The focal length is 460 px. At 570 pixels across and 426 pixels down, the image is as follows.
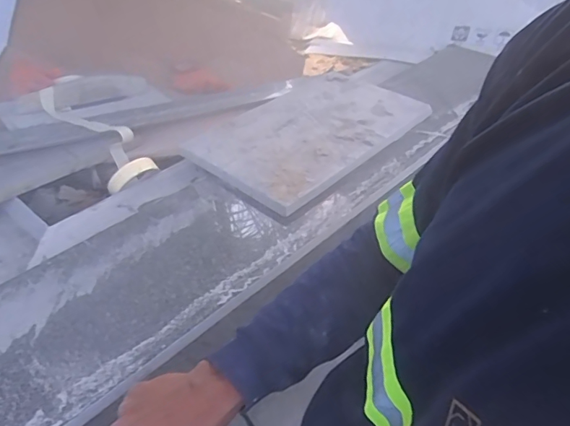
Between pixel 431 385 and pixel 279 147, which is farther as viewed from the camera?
pixel 279 147

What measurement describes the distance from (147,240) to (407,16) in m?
0.99

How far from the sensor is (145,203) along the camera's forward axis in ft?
2.35

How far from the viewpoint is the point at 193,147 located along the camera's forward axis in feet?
2.52

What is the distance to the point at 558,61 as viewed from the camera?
0.25 metres

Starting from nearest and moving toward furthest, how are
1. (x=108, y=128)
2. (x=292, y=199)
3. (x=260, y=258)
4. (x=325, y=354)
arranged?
(x=325, y=354) → (x=260, y=258) → (x=292, y=199) → (x=108, y=128)

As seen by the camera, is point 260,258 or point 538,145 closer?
point 538,145

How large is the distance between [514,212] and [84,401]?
422mm

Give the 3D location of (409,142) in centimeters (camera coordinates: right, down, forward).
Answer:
(22.3, -12.6, 82.4)

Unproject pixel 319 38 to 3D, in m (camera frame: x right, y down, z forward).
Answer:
(0.098, -0.494, 1.305)

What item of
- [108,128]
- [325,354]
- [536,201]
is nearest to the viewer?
[536,201]

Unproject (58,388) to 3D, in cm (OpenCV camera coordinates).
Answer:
(-22.5, 17.4, 45.8)

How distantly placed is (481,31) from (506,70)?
998 mm

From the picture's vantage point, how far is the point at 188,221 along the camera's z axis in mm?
656

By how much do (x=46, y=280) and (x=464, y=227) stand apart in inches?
19.81

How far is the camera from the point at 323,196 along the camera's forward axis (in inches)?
27.51

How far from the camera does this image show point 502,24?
1140 mm

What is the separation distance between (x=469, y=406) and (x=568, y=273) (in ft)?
0.25

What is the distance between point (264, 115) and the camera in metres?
0.84

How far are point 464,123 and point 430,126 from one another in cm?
54.4

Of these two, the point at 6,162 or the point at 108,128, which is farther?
the point at 108,128

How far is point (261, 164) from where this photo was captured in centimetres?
73.5

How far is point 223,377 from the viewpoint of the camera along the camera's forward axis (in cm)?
40.0
